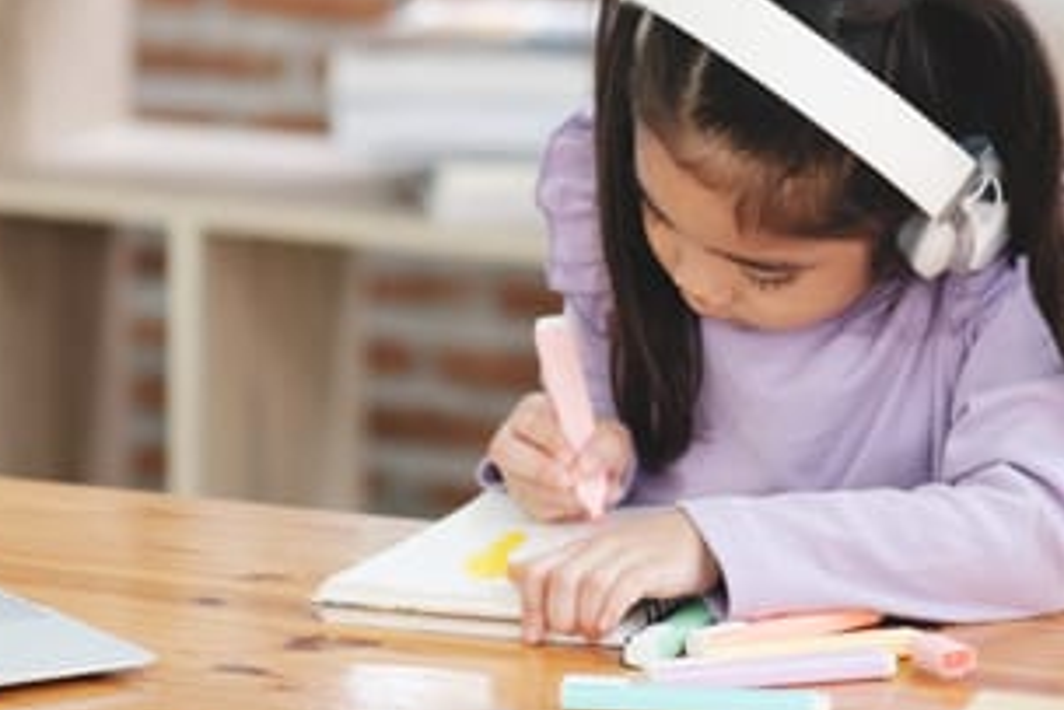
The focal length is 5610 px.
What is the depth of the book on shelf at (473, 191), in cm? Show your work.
Opposite edges: (423, 190), (535, 193)
Actual size across the line of sight ~ 9.1 cm
Size in the image = sqrt((535 - 423)**2 + (193 - 190)**2) = 112 px
Distance = focal length * actual size / size in the image = 5610 * 9.1 / 112 = 455.8 cm
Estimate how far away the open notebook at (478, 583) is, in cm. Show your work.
Opposite edges: (329, 576), (659, 617)
Actual size across the line of sight ~ 17.5 cm
Size in the image = sqrt((659 - 329)**2 + (617 - 576)**2) = 333 px
Distance = focal length * actual size / size in the image = 5610 * 17.5 / 333 = 294.8 cm
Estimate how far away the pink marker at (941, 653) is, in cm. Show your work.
Opposite edges: (906, 647), (977, 667)
Actual size across the line of sight ~ 3.8 cm
Size in the image = sqrt((977 - 906)**2 + (667 - 647)**2) = 74 px
Distance = focal length * actual size / size in the image = 5610 * 3.8 / 74 = 288.1 cm
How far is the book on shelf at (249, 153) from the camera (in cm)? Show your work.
Opposite edges: (51, 143), (414, 172)
Actual size across the line of sight ~ 32.3 cm
Size in the image = sqrt((414 - 51)**2 + (172 - 143)**2) = 364 px
Distance = focal length * actual size / size in the image = 5610 * 32.3 / 364 = 497.8 cm
